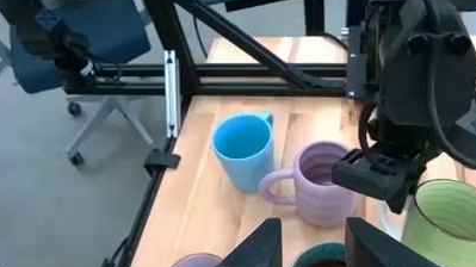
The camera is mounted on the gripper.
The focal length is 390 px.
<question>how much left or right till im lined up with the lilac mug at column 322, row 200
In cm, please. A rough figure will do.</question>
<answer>Approximately 4 centimetres to the right.</answer>
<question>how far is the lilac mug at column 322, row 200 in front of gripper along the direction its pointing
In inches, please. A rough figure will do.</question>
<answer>14 inches more.</answer>
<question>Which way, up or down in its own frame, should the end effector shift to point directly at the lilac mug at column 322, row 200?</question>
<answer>Go down.</answer>
